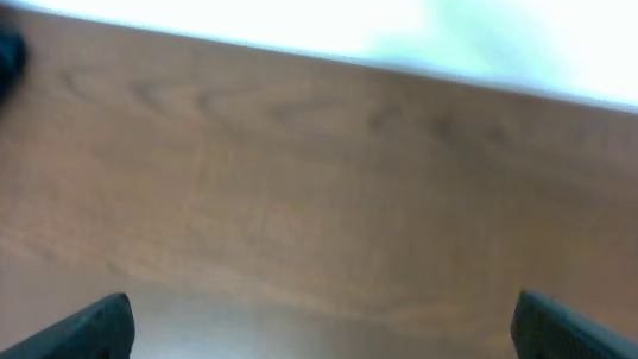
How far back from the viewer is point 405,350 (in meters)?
0.445

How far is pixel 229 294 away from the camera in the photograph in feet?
1.520

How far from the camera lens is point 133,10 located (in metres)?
0.534

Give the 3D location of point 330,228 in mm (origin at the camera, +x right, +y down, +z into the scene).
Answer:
(15, 62, 487)

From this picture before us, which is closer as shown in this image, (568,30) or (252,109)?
(568,30)

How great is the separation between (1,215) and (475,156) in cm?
62.3

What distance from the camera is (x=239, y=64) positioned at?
55.5 cm

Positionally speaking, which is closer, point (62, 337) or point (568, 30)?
point (62, 337)

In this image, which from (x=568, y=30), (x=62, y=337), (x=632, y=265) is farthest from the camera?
(x=632, y=265)

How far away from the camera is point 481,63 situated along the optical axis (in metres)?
0.512

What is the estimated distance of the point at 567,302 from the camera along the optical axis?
1.513 feet

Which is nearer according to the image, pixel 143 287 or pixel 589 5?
pixel 589 5

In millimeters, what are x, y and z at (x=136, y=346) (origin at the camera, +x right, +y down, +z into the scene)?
(-213, 195, 445)

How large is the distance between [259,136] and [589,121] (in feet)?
1.502

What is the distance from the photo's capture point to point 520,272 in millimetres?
471

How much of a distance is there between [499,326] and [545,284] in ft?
0.261

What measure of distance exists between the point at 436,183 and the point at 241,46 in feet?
1.109

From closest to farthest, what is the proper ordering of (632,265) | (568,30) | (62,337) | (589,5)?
(62,337)
(589,5)
(568,30)
(632,265)

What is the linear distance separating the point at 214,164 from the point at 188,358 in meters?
0.237

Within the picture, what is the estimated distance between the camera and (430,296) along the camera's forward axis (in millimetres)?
463

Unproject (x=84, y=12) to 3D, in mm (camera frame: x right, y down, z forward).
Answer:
(-343, -245, 562)

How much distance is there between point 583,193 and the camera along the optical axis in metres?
0.502

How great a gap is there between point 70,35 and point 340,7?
16.10 inches
